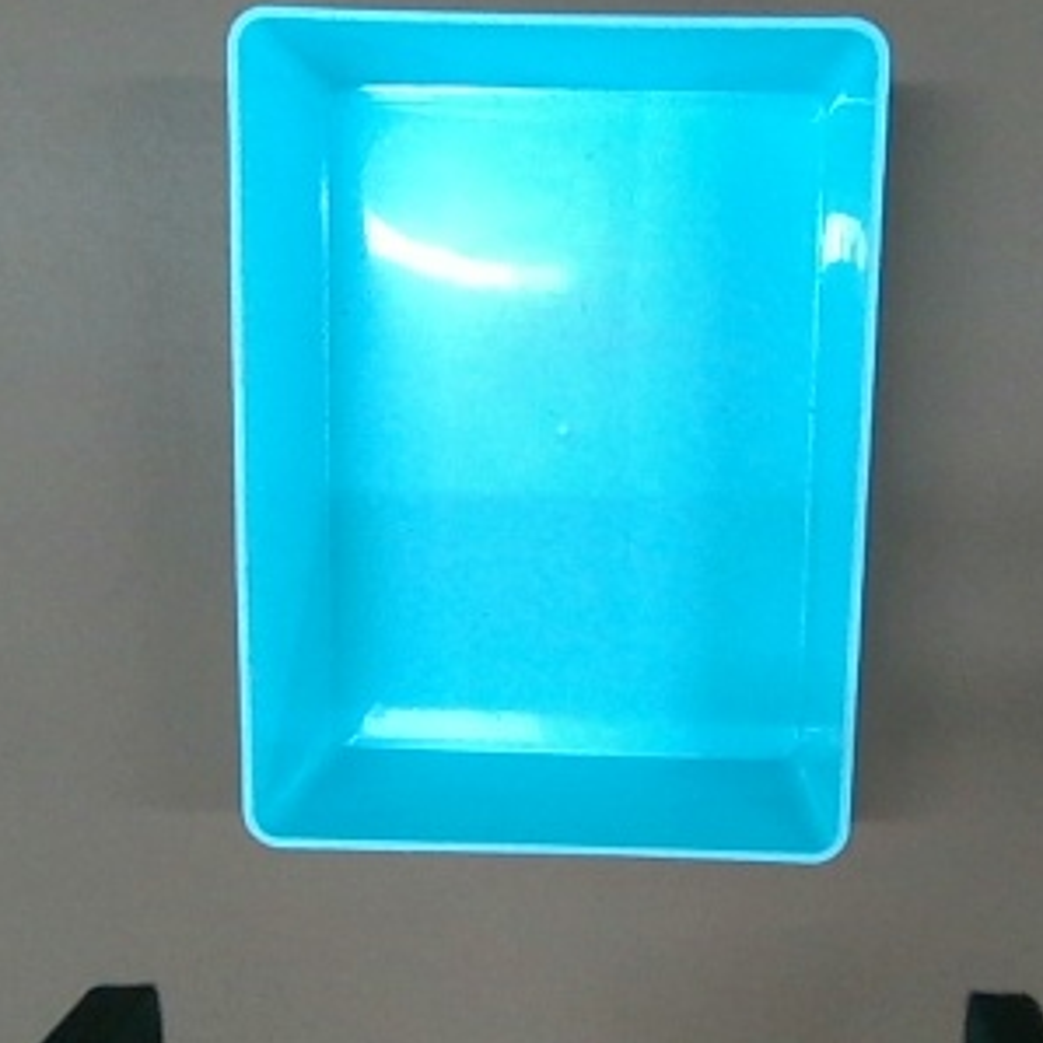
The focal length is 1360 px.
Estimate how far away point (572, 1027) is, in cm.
66.0
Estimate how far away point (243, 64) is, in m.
0.499
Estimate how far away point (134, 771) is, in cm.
64.1
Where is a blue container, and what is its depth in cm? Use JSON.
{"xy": [554, 260], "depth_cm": 60.4}
